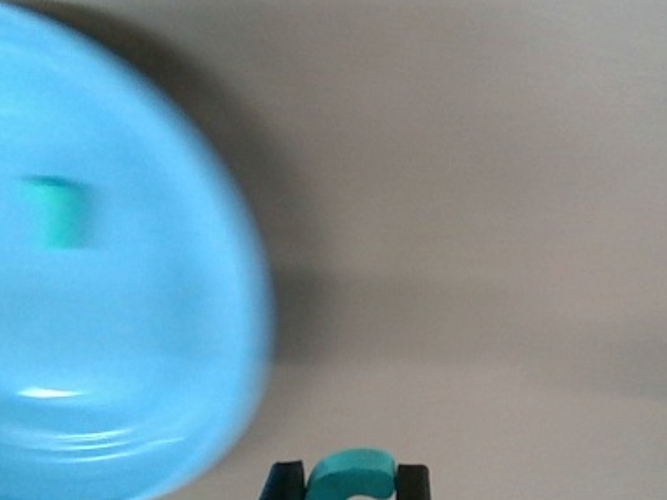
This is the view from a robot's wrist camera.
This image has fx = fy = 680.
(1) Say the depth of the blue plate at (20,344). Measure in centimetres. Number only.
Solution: 27.8
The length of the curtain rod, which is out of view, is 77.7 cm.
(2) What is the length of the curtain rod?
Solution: The curtain rod is 77.7 cm long.
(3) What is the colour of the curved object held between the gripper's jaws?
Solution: Teal
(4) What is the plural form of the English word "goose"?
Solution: Geese
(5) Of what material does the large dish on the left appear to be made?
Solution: Shiny plastic
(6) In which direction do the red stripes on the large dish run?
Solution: The large dish has no red stripes; it is plain blue.
